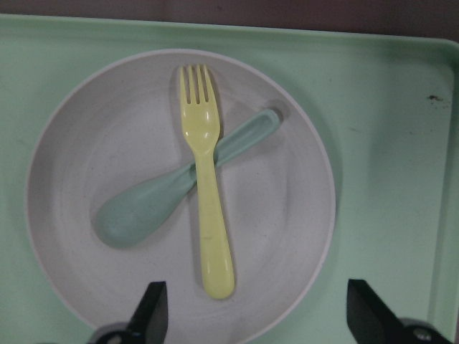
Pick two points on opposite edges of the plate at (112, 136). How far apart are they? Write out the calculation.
Physical span ≈ 19.6 cm
Edge pixels: (26, 196), (334, 196)
Span in the image = 334 - 26 = 308 px
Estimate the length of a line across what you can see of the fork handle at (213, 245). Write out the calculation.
Physical span ≈ 10.3 cm
Edge pixels: (202, 154), (220, 298)
Span in the image = sqrt((220 - 202)^2 + (298 - 154)^2) = 145 px
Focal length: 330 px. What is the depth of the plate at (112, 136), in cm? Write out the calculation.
Distance from the camera = focal length * physical span / span in the image = 330 * 19.6 / 308 = 21.0 cm
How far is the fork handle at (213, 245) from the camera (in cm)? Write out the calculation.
Distance from the camera = focal length * physical span / span in the image = 330 * 10.3 / 145 = 23.4 cm
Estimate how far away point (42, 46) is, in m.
0.226
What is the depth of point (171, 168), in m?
0.233
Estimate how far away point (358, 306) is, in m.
0.135
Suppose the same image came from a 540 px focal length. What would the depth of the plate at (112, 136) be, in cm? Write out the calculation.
Distance from the camera = focal length * physical span / span in the image = 540 * 19.6 / 308 = 34.4 cm
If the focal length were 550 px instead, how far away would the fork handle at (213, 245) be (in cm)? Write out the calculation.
Distance from the camera = focal length * physical span / span in the image = 550 * 10.3 / 145 = 39.1 cm
